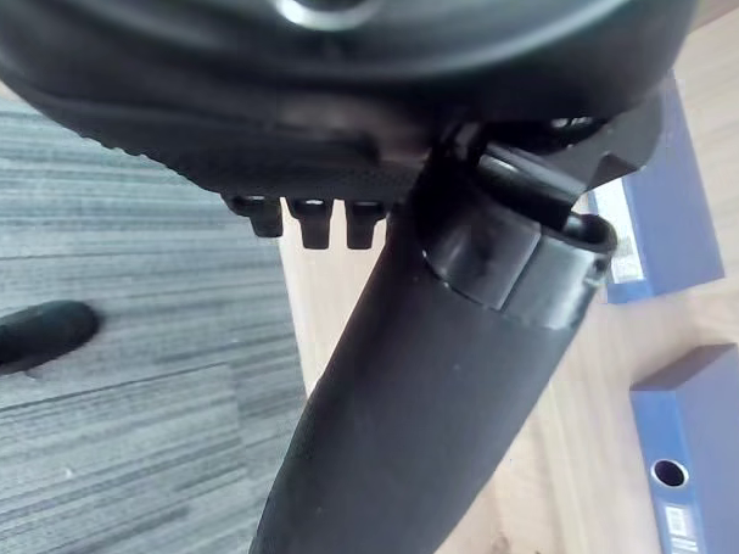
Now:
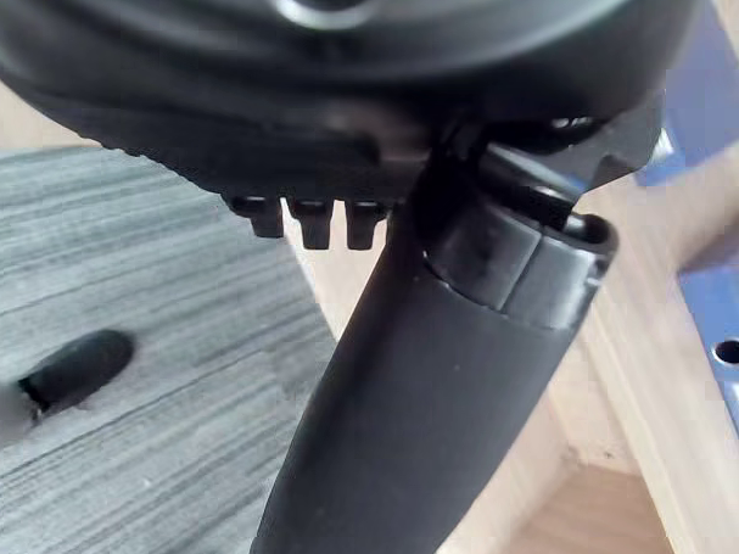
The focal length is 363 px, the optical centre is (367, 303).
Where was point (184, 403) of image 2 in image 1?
[133, 398]
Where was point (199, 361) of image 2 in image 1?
[160, 359]
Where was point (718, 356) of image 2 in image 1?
[656, 474]
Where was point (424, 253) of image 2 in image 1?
on the gripper
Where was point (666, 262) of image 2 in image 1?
[624, 377]
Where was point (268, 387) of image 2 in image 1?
[223, 403]
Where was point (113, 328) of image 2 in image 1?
[85, 303]
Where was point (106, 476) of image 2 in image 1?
[28, 455]
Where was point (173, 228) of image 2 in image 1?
[176, 223]
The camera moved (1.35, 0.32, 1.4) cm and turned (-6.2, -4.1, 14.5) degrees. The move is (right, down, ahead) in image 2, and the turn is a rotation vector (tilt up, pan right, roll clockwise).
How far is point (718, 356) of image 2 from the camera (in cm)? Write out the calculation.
Match in image 1: (656, 474)
Lens distortion: small
Corrected for the turn = (656, 474) rotated by (6.2, 4.1, -14.5) degrees = (720, 356)
Shift in x = 720 - 718 = 2 px, too small to triangulate
Depth by eye: about 30.9 cm
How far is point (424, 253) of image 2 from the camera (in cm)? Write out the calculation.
Match in image 1: it moves with the camera, so can't triangulate
Depth by eye: about 4.9 cm
